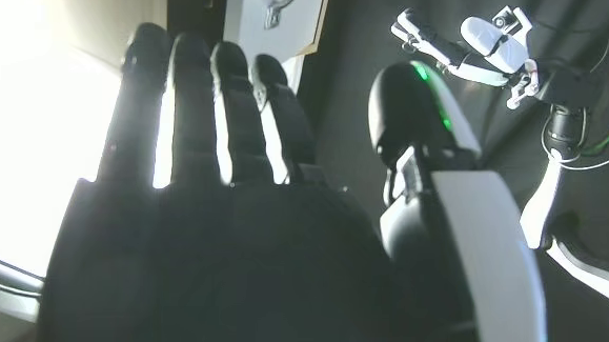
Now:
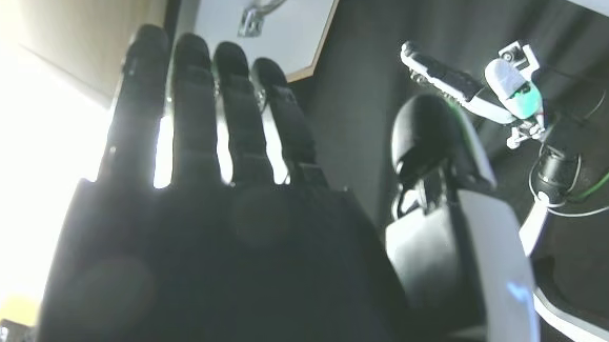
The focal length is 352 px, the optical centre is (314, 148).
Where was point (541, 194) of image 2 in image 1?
[553, 151]
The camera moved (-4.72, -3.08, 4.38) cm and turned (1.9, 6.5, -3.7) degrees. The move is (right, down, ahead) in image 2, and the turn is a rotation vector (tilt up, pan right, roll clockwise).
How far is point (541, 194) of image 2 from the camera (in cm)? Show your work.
Same point in image 1: (553, 151)
Lens distortion: small
Corrected for the turn = (553, 151) rotated by (-1.9, -6.5, 3.7) degrees = (498, 175)
Parallax in x = 498 - 541 = -43 px
Pixels from centre = 498 - 314 = 184 px
Depth = (focal length × move right - pixels from centre × move ahead) / parallax = (352 × (-4.72) - 184 × 4.38) / (-43) = (-1661.44 - 805.92) / (-43) = -2467.36 / (-43) = 57.4 cm
